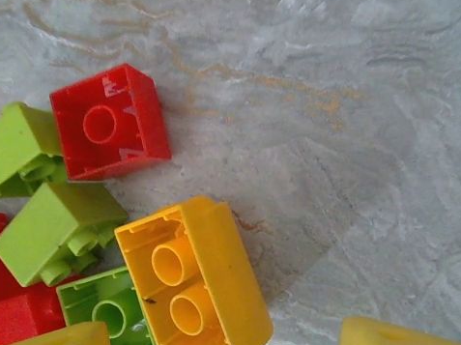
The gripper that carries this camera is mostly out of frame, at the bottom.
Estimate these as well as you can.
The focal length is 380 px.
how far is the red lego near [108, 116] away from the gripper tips ~8.2 cm
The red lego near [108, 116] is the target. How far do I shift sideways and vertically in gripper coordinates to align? Left 3.9 cm and up 4.1 cm
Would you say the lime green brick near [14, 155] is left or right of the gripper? Left
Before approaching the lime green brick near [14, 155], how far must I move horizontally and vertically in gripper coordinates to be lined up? Left 7.0 cm and up 3.0 cm
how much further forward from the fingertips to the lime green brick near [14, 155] ~5.0 cm
